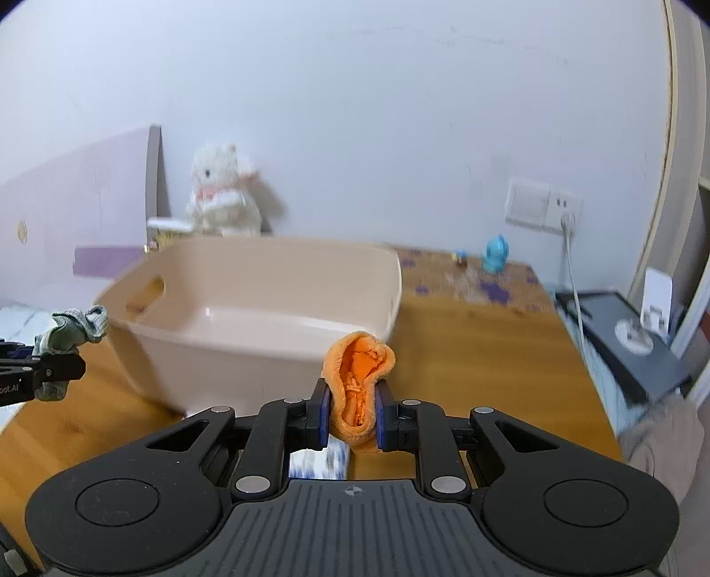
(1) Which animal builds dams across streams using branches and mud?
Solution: The beaver.
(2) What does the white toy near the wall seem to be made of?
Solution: Soft, fluffy plush fabric.
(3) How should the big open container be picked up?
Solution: By its rim or handle holes, keeping it level.
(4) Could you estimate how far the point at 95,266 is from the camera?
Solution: The camera is 0.68 m from the point at 95,266.
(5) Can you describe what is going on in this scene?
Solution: A black gripper is holding a bunched orange cloth above a wooden table, next to a large open bin. At the left edge, part of another black device holds a greyish-green cloth. A white stuffed toy and a few small items sit towards the back, by a pale wall.
